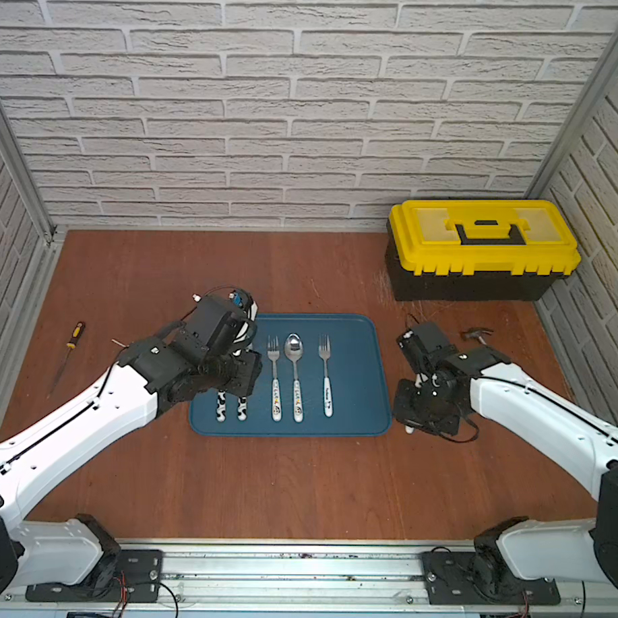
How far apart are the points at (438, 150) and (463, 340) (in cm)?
42.3
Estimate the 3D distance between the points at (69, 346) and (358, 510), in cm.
64.1
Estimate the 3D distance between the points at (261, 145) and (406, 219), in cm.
35.1
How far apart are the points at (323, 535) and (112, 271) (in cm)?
71.6
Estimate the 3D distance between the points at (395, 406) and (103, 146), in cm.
81.7
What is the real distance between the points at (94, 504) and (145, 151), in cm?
71.5
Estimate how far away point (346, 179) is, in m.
1.150
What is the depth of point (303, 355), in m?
0.993
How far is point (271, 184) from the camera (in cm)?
117.1
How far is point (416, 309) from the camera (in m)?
1.089
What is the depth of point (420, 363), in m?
0.716
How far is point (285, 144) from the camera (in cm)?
108.1
